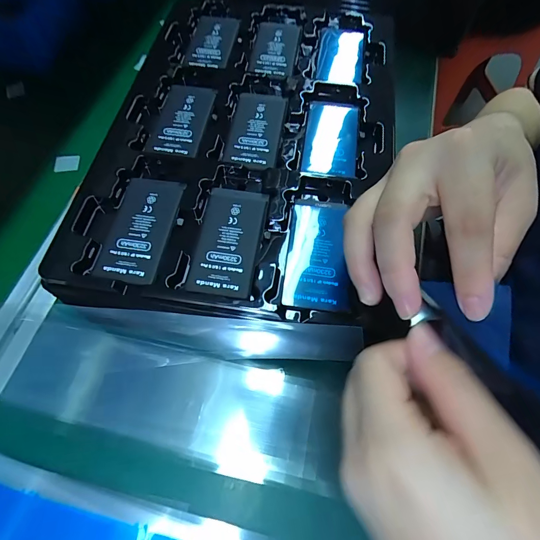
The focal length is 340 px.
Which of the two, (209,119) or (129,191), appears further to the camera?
(209,119)

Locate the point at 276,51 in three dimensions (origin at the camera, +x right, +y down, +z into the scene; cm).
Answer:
(0.7, -20.8, 32.7)

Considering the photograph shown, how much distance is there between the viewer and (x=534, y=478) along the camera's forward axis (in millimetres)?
114

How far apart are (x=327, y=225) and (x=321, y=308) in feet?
0.204

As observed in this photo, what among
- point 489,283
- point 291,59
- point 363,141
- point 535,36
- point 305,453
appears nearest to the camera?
point 489,283

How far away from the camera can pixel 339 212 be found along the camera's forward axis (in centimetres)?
25.0

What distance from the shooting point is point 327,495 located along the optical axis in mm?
232

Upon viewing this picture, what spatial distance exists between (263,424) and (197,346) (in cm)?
7.6

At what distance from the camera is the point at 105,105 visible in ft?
1.340

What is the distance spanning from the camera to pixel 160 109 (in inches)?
12.06

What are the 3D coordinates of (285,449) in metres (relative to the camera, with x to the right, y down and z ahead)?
(0.011, 0.128, 0.246)

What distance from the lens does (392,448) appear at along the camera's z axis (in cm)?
12.6

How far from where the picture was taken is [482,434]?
0.128 m

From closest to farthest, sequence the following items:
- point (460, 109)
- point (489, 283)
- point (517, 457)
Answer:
point (517, 457) < point (489, 283) < point (460, 109)

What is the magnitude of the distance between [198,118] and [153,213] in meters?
0.100

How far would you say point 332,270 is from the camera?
0.748 ft

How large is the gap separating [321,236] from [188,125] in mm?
149

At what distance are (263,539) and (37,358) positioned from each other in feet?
0.702

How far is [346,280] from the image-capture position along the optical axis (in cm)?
22.6

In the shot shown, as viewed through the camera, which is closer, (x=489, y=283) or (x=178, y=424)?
(x=489, y=283)

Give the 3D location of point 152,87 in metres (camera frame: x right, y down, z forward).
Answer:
(-0.101, -0.157, 0.296)

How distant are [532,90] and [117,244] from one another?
0.390 meters
